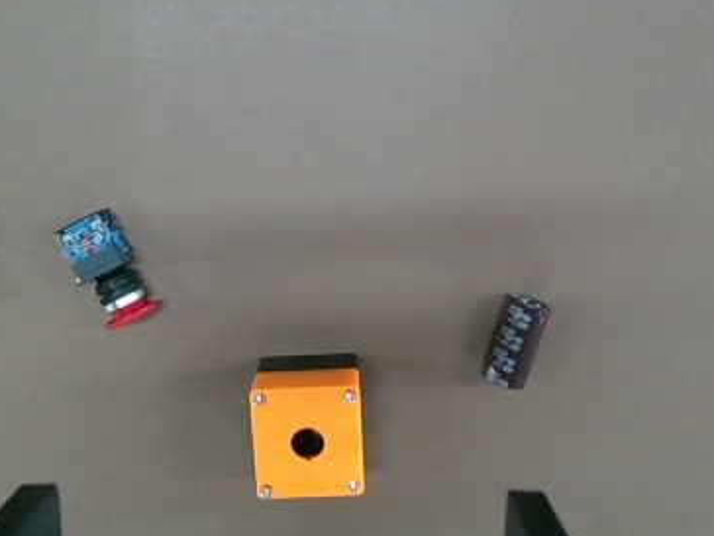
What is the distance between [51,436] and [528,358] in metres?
0.353

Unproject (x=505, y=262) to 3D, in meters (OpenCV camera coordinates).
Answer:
(0.105, -0.005, 0.540)

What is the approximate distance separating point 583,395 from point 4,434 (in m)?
0.430

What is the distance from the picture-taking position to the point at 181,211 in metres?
0.526

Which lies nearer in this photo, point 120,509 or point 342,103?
point 342,103

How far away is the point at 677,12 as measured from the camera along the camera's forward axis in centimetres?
50.2

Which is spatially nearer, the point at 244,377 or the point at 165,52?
the point at 165,52

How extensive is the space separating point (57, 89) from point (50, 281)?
0.136m

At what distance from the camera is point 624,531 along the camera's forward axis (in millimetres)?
594

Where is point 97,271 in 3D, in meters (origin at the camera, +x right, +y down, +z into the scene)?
(-0.174, 0.002, 0.504)

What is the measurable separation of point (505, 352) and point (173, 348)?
0.776 ft

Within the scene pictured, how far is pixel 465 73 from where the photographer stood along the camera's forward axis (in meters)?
0.508

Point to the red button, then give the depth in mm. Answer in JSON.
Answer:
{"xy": [110, 275], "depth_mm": 517}

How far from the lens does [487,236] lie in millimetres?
536

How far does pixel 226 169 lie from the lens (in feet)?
1.706

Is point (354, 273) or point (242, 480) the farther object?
point (242, 480)

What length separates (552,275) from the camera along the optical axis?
1.784 feet

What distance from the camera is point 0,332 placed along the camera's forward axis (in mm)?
544
